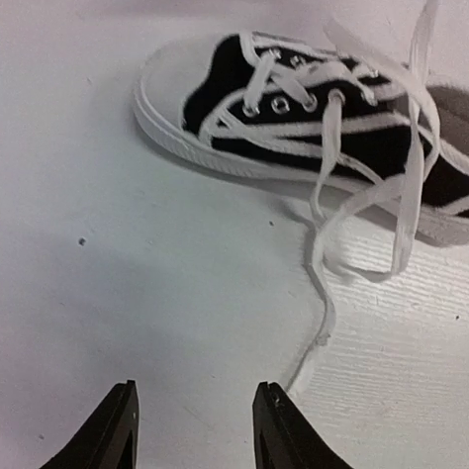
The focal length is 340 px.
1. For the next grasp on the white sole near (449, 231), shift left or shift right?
right
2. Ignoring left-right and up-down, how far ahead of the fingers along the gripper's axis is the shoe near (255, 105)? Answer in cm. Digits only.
10.6
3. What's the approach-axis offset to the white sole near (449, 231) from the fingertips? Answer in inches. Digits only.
2.9
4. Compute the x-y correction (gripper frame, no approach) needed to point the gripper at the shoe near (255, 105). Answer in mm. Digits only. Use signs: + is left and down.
-27, -73
